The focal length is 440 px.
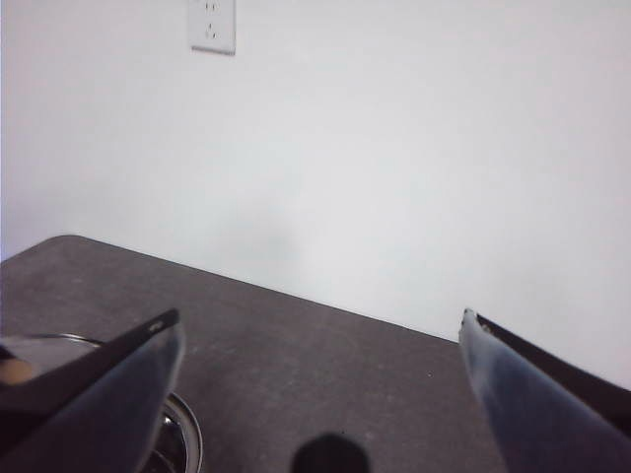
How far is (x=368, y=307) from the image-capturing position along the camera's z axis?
898 mm

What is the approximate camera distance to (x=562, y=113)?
2.129 feet

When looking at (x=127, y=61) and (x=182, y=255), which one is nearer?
(x=127, y=61)

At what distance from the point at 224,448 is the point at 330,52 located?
61.5 centimetres

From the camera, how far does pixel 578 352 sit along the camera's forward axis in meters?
0.80

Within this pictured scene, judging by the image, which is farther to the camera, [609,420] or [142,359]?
[142,359]

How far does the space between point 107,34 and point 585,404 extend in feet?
3.13

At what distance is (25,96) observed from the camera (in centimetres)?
92.8

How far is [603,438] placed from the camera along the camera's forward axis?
7.5 centimetres

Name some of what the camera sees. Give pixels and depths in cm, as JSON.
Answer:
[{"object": "socket", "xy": [211, 24], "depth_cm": 75.7}]

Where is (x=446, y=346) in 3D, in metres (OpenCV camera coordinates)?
(0.236, 0.214, 0.856)

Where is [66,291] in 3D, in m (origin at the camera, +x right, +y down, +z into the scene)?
(-0.501, 0.110, 0.873)

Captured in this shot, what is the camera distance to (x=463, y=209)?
753mm

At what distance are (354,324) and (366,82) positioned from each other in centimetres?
45.5

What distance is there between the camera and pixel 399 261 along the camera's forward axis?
2.733 ft

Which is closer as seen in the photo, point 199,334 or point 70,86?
point 199,334

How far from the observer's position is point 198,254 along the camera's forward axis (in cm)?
97.5

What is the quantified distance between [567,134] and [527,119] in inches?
2.36
